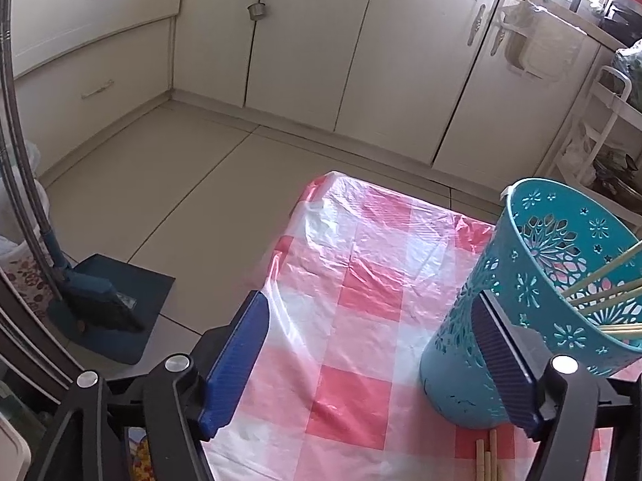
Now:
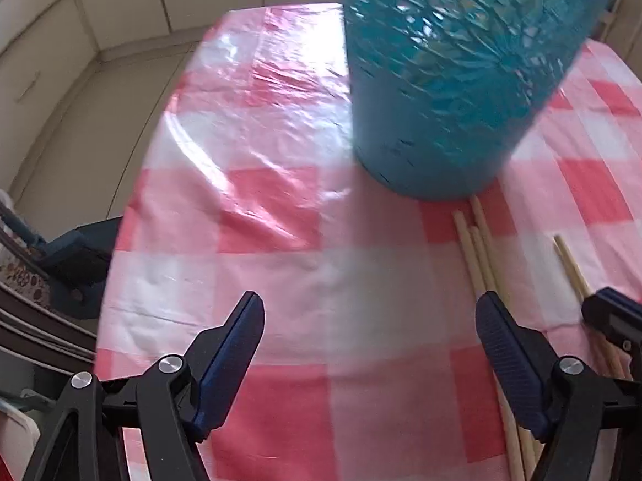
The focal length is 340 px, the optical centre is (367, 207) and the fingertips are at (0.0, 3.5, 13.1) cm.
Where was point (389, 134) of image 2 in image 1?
[459, 393]
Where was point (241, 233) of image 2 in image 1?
[325, 422]
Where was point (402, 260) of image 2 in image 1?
[435, 467]
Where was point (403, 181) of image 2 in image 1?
[451, 414]
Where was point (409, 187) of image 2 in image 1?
[454, 418]
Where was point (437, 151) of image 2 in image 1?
[487, 412]
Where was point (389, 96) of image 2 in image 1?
[465, 367]
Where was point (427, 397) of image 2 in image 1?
out of view
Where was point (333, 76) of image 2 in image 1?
[415, 295]
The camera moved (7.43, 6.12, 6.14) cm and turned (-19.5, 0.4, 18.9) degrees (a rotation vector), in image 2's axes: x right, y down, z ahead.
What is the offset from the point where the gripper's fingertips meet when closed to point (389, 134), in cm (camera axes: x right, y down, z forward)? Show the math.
In image 1: (459, 393)
Lens distortion: too large to triangulate
Depth by eye ≈ 15.9 cm
Right of the camera = (x − centre x) × depth / focal length = (389 − 367) × 15.9 / 340 = 1.0 cm
Down from the camera = (y − centre y) × depth / focal length = (134 − 207) × 15.9 / 340 = -3.4 cm
From the fingertips = (right, down, depth) − fingertips = (1.0, -3.4, 15.9) − (0.0, 3.5, 13.1) = (1.0, -6.9, 2.8) cm
If I closed now, would that point be between the fingertips? no
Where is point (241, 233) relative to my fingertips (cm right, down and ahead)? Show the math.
In image 1: (325, 422)
Lens distortion: too large to triangulate
Depth by eye ≈ 17.0 cm
Right of the camera ≈ -6.6 cm
Down from the camera ≈ 1.4 cm
From the fingertips = (right, down, depth) − fingertips = (-6.6, 1.4, 17.0) − (0.0, 3.5, 13.1) = (-6.6, -2.1, 3.9) cm
If I closed now, would that point be between the fingertips? no
